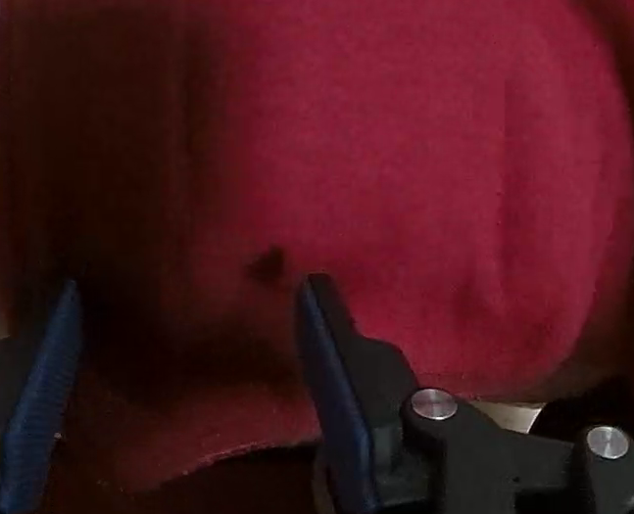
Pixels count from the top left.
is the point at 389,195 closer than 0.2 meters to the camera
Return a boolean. True
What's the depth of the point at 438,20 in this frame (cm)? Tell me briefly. The point at 438,20 has a depth from the camera of 14.7 centimeters.
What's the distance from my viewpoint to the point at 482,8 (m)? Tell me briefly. The point at 482,8 appears at a camera distance of 0.155 meters.
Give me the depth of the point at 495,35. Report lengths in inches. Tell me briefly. The estimated depth of the point at 495,35 from the camera is 6.3 inches.
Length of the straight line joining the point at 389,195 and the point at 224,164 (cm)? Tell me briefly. Straight-line distance, the point at 389,195 to the point at 224,164: 4.4 centimeters.
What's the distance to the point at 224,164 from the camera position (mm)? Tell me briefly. In camera coordinates, the point at 224,164 has a depth of 121 millimeters.
